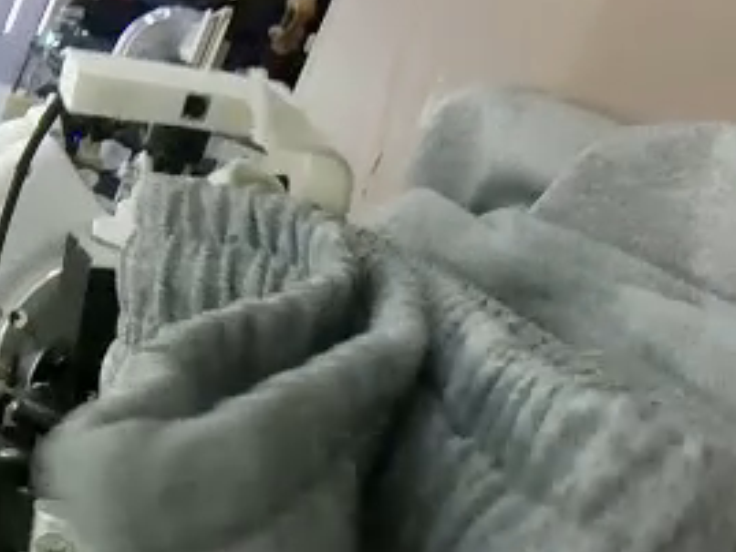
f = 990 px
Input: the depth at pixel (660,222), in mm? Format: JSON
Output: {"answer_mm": 194}
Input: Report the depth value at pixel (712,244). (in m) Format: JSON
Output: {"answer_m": 0.18}
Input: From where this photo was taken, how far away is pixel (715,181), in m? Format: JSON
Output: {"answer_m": 0.19}
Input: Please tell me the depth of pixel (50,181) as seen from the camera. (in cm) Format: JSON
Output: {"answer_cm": 32}
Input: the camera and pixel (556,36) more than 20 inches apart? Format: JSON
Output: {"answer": false}
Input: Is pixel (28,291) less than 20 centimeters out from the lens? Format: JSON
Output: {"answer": false}
